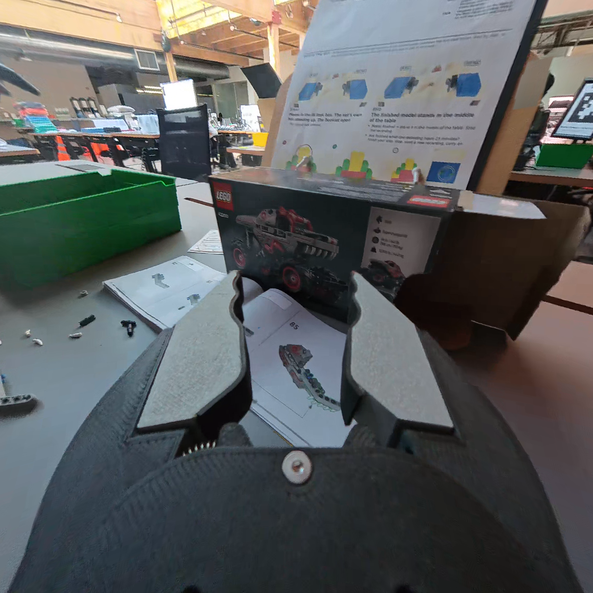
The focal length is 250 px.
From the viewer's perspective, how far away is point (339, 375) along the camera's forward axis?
0.234m

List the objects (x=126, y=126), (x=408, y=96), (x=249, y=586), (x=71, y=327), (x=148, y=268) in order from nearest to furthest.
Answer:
(x=249, y=586) < (x=71, y=327) < (x=408, y=96) < (x=148, y=268) < (x=126, y=126)

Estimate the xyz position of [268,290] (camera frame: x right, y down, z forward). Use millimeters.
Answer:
(-36, -8, 317)

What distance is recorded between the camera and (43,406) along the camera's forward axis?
0.685 ft

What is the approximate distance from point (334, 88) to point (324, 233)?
0.261 metres

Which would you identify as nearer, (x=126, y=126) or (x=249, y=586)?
(x=249, y=586)

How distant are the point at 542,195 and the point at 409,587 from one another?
174.1 centimetres

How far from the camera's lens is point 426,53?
30.6 centimetres

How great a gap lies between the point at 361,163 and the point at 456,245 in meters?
0.172

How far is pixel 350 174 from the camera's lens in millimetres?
352

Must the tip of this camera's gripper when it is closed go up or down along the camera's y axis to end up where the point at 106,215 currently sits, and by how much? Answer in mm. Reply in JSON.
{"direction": "up", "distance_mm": 115}

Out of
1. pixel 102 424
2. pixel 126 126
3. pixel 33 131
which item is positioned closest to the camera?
pixel 102 424

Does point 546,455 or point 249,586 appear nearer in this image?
point 249,586

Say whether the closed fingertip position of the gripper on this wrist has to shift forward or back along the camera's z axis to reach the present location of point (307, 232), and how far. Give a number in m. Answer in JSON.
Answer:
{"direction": "forward", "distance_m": 0.105}

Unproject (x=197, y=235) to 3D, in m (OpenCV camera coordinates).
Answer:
(-0.203, -0.126, 0.512)

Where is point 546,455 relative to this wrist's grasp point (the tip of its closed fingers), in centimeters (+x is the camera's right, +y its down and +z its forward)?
(18.1, 12.8, 2.6)

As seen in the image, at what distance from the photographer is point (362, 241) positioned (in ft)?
0.755

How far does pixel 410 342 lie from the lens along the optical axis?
0.086m

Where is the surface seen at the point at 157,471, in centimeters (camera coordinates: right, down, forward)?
(-2.7, 3.5, 4.9)

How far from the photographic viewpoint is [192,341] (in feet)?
0.280

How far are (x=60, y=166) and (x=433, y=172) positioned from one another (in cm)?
175.0

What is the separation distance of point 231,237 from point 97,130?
5099 millimetres

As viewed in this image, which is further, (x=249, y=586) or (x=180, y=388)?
(x=180, y=388)

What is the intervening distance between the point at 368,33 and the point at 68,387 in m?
0.550

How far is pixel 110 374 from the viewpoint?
9.28 inches

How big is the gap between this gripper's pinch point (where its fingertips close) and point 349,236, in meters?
0.105

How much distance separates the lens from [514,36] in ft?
0.880
